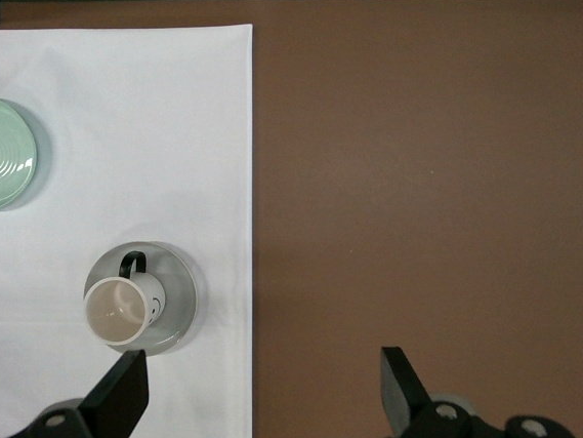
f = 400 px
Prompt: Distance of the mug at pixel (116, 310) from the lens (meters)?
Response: 0.64

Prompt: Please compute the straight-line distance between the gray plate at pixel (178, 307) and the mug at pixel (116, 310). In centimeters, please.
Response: 10

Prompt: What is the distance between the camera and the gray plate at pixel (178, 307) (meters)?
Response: 0.64

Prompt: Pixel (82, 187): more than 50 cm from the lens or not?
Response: yes

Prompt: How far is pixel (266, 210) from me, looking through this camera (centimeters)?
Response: 63

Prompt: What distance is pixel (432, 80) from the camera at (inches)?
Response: 24

